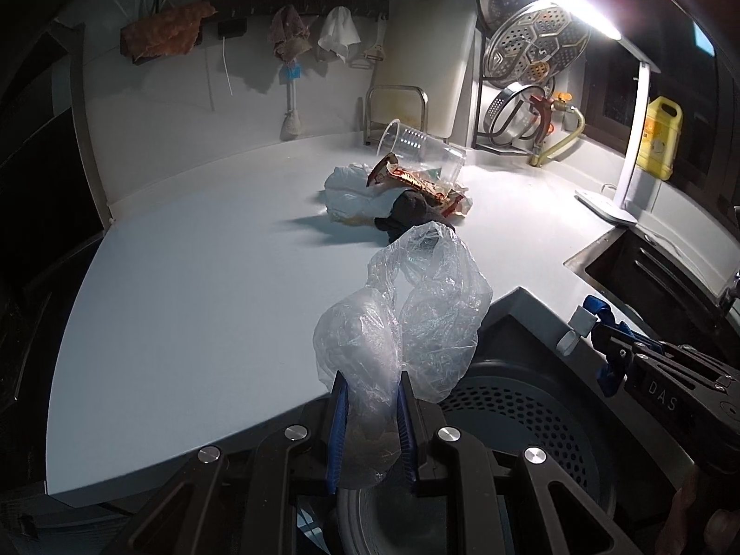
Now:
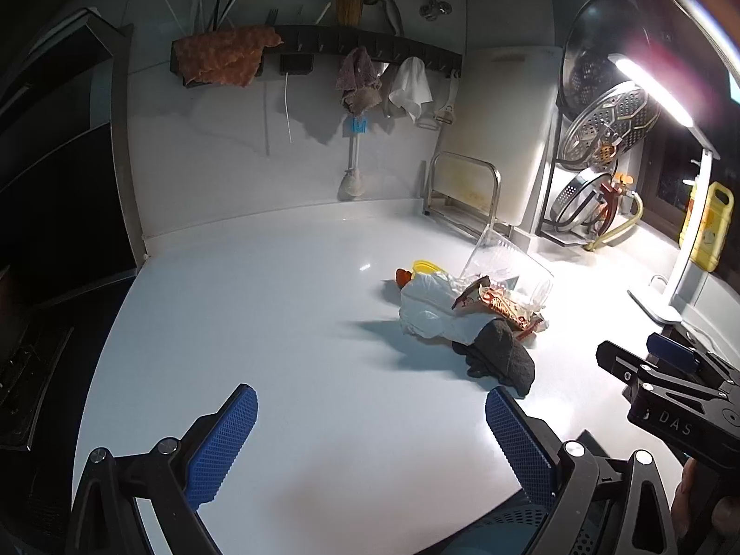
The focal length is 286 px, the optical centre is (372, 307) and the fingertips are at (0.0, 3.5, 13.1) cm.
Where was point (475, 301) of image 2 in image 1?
[385, 176]
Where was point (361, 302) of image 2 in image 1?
[296, 208]
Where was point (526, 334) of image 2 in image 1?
[449, 212]
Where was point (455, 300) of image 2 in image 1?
[368, 179]
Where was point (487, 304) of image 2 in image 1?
[396, 177]
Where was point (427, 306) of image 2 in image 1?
[347, 192]
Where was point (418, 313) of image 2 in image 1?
[339, 198]
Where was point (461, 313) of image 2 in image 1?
[378, 193]
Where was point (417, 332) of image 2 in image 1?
[341, 215]
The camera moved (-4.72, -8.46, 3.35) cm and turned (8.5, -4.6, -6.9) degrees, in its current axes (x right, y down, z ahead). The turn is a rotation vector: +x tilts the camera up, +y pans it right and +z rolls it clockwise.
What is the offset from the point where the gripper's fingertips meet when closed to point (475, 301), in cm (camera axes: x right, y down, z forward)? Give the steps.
Same point in image 1: (385, 176)
Lens distortion: too large to triangulate
Depth by eye ≈ 25.3 cm
Right of the camera ≈ 9.6 cm
Down from the camera ≈ -0.6 cm
Offset = (right, down, depth) - fingertips = (9.6, -0.6, 25.3) - (0.0, 3.5, 13.1) = (9.6, -4.1, 12.2) cm
Between the fingers? no
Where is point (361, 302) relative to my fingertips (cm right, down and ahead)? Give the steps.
Same point in image 1: (296, 208)
Lens distortion: too large to triangulate
Depth by eye ≈ 35.6 cm
Right of the camera = (x - centre x) · depth / focal length = (361 - 372) · 35.6 / 286 = -1.4 cm
Down from the camera = (y - centre y) · depth / focal length = (302 - 307) · 35.6 / 286 = -0.6 cm
Offset = (right, down, depth) - fingertips = (-1.4, -0.6, 35.6) - (0.0, 3.5, 13.1) = (-1.4, -4.1, 22.5) cm
Between the fingers? no
